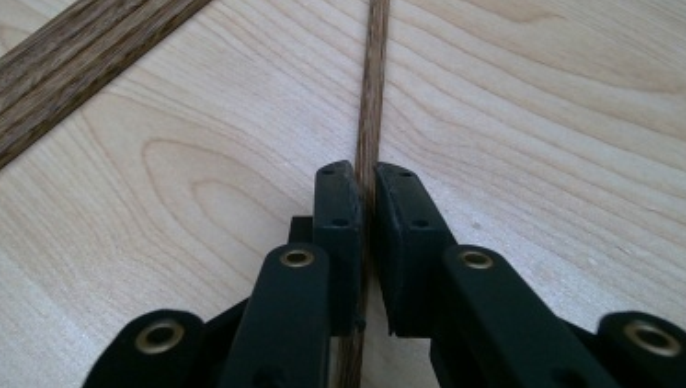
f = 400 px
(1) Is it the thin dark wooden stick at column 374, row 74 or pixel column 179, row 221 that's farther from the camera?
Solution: thin dark wooden stick at column 374, row 74
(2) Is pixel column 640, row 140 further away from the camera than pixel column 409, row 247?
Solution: Yes.
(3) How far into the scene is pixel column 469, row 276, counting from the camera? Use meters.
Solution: 0.07
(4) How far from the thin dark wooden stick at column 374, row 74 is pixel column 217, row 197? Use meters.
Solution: 0.06
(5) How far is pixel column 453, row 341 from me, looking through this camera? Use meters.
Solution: 0.07
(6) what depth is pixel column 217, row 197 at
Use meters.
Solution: 0.11
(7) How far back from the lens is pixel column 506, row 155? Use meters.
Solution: 0.12
